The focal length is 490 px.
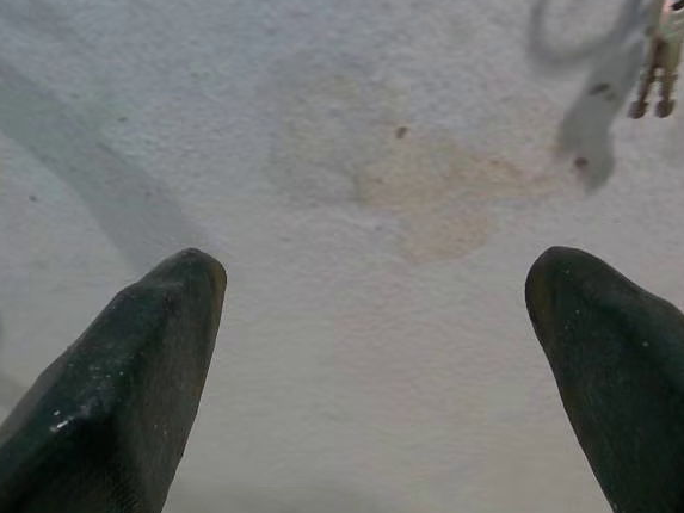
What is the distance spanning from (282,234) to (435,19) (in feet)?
0.29

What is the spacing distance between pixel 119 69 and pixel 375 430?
7.98 inches

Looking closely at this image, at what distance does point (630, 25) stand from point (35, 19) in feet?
0.56

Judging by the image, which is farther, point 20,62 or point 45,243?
point 45,243

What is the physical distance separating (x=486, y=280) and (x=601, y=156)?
0.06m

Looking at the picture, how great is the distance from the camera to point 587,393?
0.08 meters

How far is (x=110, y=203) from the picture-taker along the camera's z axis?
17.3cm

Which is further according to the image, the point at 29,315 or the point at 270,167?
the point at 29,315

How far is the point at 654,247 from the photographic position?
18.2 cm

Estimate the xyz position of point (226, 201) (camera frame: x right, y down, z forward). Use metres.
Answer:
(-0.042, -0.020, 0.173)

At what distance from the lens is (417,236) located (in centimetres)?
18.2

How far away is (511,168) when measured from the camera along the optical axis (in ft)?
0.54

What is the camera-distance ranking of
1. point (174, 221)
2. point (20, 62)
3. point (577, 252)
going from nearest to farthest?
1. point (577, 252)
2. point (20, 62)
3. point (174, 221)

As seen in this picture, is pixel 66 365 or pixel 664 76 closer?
pixel 66 365

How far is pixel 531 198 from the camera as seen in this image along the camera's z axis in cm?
17.2

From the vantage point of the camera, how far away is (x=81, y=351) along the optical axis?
6.3cm

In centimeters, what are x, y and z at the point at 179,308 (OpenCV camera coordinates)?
(-2.6, 0.8, 7.7)

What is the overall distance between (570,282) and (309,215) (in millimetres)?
106

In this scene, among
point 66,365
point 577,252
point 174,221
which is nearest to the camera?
point 66,365

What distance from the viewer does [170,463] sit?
2.91 inches

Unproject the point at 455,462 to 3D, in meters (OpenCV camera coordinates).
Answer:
(0.062, 0.114, 0.268)

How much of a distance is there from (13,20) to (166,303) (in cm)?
12.0

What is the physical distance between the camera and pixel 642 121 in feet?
0.50
